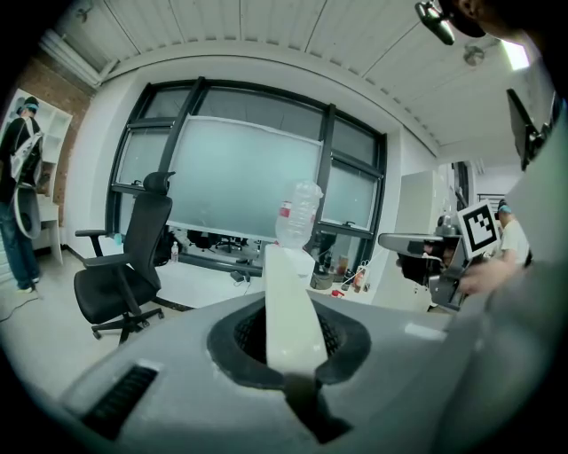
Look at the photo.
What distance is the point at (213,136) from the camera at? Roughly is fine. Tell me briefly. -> Looking through the camera, the point at (213,136) is about 1.20 meters away.
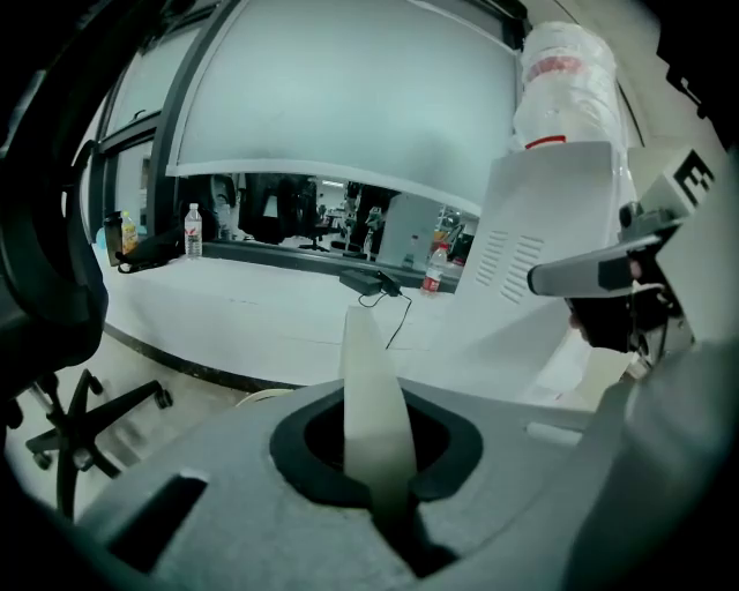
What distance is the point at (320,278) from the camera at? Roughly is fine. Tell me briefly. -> Looking through the camera, the point at (320,278) is about 0.62 meters away.
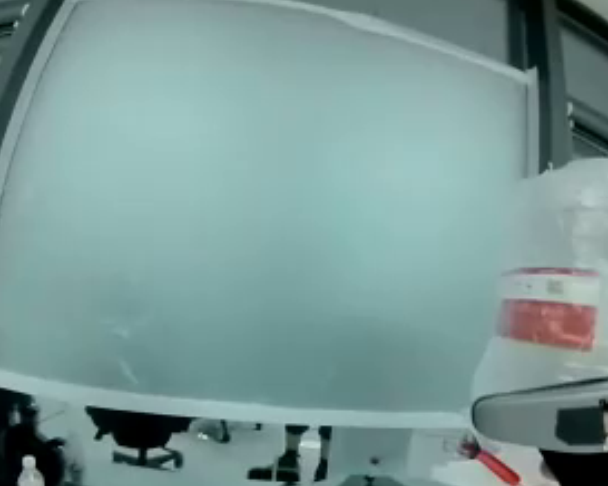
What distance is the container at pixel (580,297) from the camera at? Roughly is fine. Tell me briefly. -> Looking through the camera, the container at pixel (580,297) is about 0.32 meters away.
